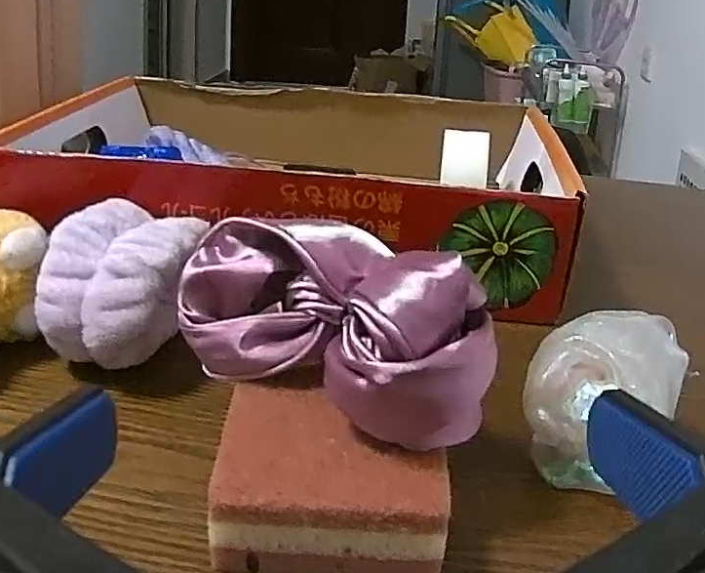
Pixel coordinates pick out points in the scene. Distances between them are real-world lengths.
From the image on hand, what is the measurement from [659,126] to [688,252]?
4.352 ft

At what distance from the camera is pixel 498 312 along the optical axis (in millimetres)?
373

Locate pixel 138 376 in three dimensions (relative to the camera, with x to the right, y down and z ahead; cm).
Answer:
(-9.4, 4.0, 31.0)

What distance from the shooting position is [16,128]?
0.405 meters

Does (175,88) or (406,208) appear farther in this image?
(175,88)

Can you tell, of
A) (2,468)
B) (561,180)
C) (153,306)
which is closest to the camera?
(2,468)

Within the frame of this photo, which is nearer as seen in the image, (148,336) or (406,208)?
(148,336)

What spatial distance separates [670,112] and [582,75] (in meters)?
0.358

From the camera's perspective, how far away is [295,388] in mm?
252

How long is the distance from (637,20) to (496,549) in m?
1.992

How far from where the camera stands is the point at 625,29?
1.960 m

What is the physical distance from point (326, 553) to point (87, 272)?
0.520 feet

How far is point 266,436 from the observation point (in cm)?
23.0

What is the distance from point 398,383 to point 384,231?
0.164 metres

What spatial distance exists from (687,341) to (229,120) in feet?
1.292

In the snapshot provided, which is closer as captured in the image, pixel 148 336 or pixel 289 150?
pixel 148 336

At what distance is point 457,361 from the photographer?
20.6cm

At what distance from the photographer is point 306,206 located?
0.358 metres

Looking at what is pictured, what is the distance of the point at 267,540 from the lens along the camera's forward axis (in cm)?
20.6

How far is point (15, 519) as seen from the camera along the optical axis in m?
0.070

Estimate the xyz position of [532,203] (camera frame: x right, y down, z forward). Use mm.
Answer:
(87, -39, 343)

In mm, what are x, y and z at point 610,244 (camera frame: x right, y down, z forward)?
(181, -27, 488)

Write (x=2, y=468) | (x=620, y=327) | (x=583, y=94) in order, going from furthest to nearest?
1. (x=583, y=94)
2. (x=620, y=327)
3. (x=2, y=468)
